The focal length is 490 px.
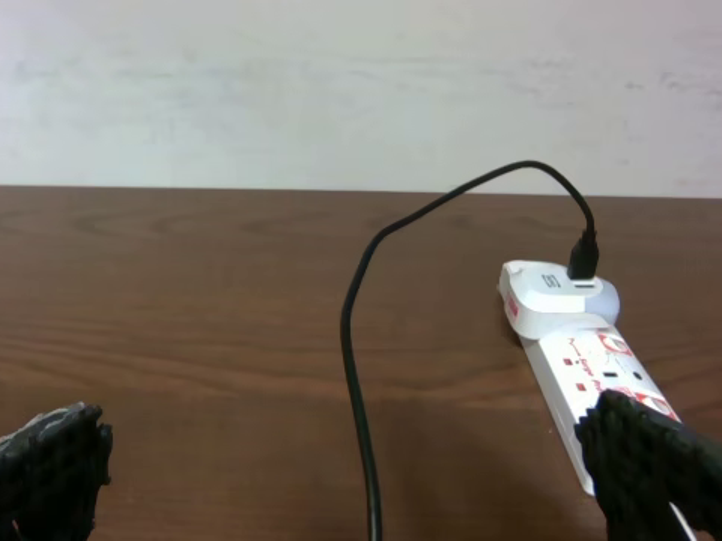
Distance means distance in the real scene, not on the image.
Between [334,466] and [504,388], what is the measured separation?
0.125 meters

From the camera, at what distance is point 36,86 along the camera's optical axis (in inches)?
21.34

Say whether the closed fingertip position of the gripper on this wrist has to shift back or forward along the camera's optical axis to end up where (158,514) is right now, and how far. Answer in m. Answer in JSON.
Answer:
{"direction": "forward", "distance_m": 0.151}

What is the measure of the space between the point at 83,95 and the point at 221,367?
41.3cm

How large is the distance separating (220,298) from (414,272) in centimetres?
17.2

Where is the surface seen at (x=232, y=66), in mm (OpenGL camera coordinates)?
(-144, 228, -536)

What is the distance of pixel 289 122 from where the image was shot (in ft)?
1.866

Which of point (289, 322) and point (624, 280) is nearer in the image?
point (289, 322)

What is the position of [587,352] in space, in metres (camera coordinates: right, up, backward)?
(0.145, -0.053, -0.321)

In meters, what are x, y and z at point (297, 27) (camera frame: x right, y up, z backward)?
(-0.069, 0.261, -0.518)

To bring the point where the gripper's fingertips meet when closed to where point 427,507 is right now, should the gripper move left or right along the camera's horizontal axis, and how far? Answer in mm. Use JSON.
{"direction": "right", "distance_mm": 40}

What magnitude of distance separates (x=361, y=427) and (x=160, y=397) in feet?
0.440

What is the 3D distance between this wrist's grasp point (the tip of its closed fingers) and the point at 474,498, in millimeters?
197

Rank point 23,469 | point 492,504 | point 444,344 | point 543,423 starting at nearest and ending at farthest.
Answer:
1. point 23,469
2. point 492,504
3. point 543,423
4. point 444,344

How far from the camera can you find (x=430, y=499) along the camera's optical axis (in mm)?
258

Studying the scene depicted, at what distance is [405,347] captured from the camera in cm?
35.9

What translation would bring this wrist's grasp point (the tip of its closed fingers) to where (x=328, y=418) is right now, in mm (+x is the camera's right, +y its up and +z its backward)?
(-14, -57, -207)

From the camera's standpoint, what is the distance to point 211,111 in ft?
1.838

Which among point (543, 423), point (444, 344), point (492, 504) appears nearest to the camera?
point (492, 504)

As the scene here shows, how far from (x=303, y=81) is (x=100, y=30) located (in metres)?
0.229

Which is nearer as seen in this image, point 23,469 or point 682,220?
point 23,469

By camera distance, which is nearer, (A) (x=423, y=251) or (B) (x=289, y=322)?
(B) (x=289, y=322)

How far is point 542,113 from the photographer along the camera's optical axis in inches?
22.44

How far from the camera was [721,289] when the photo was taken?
0.430 meters

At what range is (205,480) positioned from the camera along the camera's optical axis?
0.264 meters

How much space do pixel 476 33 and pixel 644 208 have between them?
27.1 centimetres

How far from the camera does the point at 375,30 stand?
20.56 inches
